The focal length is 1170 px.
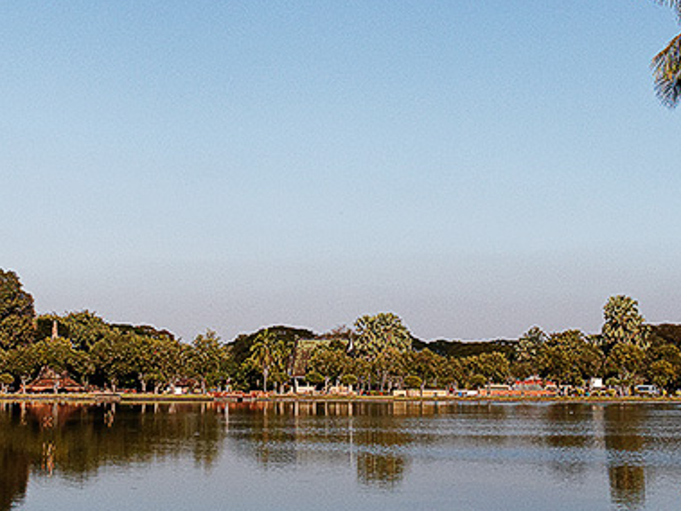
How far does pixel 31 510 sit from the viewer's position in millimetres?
34766

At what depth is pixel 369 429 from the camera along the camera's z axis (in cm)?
8037

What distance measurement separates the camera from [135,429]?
7712 cm

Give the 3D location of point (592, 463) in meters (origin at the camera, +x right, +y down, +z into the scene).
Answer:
(10.59, 8.61, 51.17)

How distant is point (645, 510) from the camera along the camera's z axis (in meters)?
34.9

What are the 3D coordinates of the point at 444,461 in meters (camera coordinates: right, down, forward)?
(4.55, 8.91, 53.17)

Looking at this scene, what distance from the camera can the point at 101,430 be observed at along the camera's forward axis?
7420 cm

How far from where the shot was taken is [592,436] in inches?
2815

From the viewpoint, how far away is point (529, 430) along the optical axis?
78.1 m

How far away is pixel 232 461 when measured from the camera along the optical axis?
52679 millimetres

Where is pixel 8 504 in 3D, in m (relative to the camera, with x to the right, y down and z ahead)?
(-9.99, 7.37, 35.98)

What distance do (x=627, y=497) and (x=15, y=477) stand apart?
71.2ft

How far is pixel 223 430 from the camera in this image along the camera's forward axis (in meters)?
75.9
